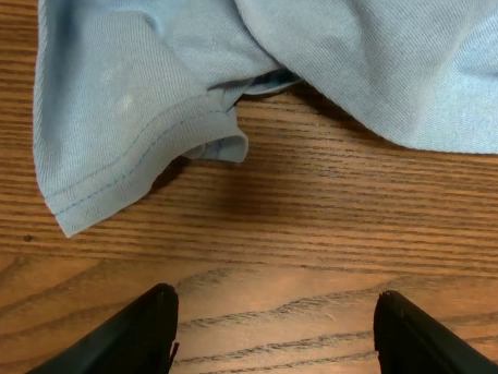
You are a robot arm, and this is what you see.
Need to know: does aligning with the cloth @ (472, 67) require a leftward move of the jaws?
No.
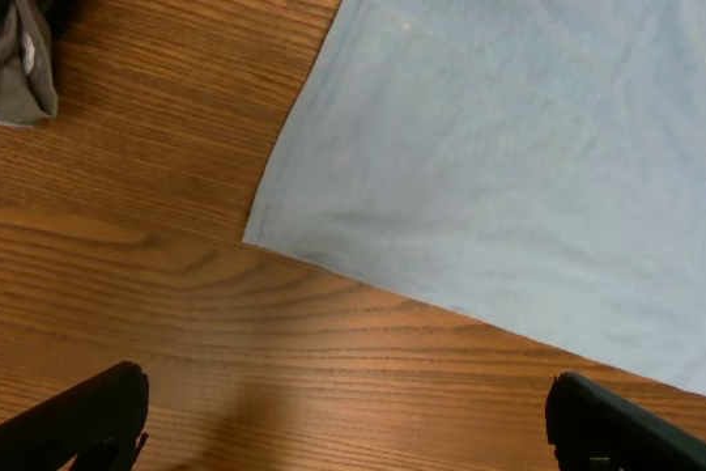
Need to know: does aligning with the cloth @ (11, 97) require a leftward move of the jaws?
Yes.
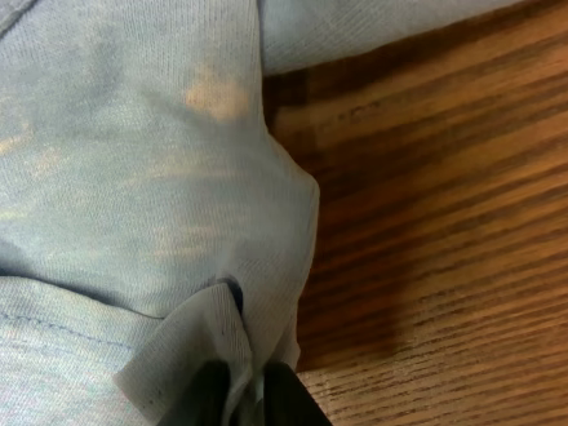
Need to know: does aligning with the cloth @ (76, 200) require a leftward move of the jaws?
Yes.
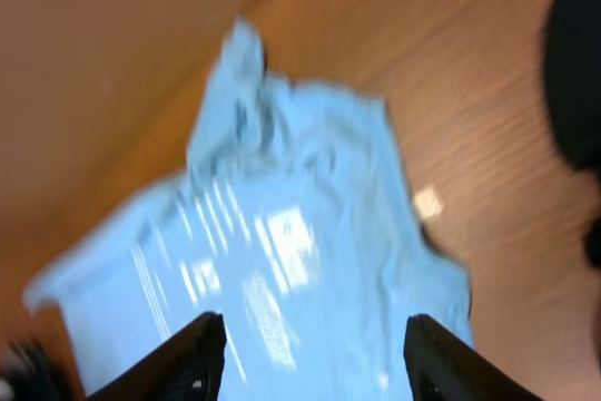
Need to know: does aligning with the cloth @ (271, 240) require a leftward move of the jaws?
Yes.
